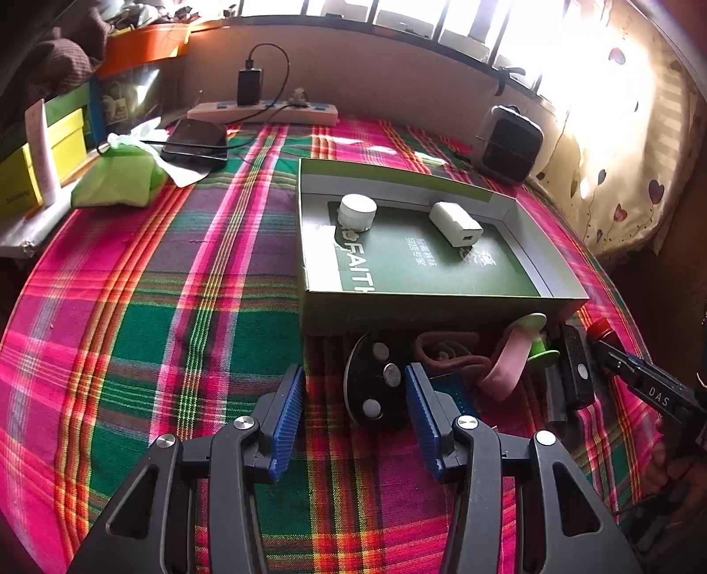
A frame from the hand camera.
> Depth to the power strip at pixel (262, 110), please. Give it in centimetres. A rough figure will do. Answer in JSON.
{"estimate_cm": 33}
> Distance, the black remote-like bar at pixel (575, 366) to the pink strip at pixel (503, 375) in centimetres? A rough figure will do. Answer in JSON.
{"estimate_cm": 8}
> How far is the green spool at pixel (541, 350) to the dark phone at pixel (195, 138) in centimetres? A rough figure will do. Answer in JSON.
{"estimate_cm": 37}
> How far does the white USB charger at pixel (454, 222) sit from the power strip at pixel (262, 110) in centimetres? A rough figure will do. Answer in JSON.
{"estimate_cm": 35}
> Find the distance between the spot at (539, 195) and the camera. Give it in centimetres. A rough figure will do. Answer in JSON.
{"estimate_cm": 45}
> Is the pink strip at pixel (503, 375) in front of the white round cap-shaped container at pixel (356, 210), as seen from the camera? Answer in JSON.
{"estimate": true}
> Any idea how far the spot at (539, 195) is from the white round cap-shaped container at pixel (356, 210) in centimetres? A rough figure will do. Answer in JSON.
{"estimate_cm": 50}
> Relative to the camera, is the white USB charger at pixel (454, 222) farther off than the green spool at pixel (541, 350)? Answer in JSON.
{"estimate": true}
